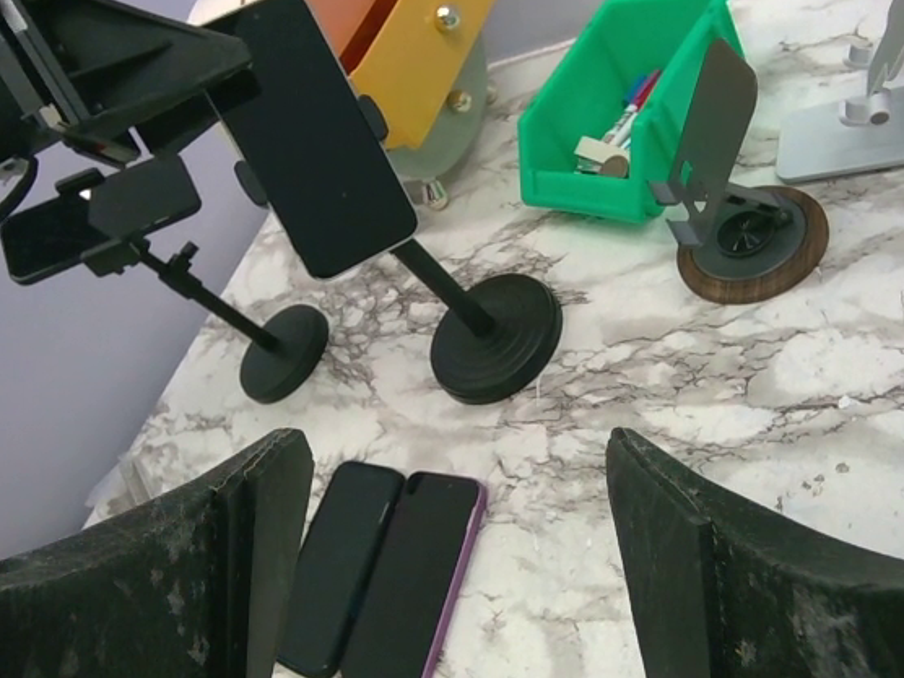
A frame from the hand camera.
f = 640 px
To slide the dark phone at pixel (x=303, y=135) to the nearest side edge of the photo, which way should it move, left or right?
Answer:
Left.
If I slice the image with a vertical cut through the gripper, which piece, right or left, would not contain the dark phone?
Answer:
Right.
